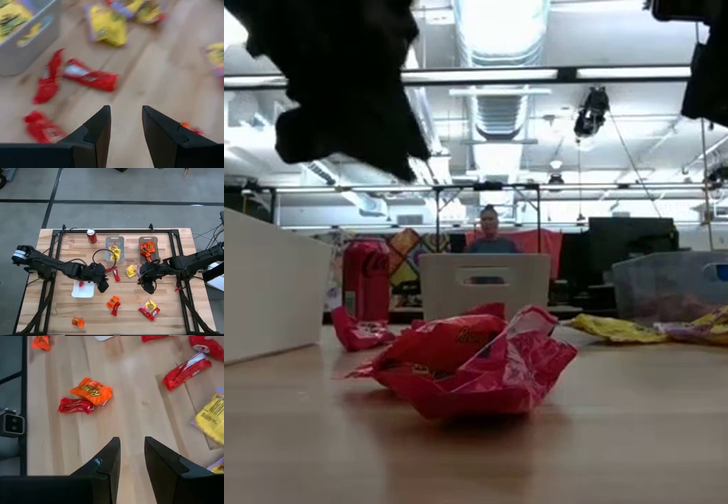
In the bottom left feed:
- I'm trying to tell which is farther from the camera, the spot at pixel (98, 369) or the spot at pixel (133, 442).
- the spot at pixel (98, 369)
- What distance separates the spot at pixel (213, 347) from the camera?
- 23.3 centimeters
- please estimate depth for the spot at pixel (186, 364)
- 24.9 centimeters
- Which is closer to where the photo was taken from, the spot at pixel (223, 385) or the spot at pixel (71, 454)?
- the spot at pixel (223, 385)
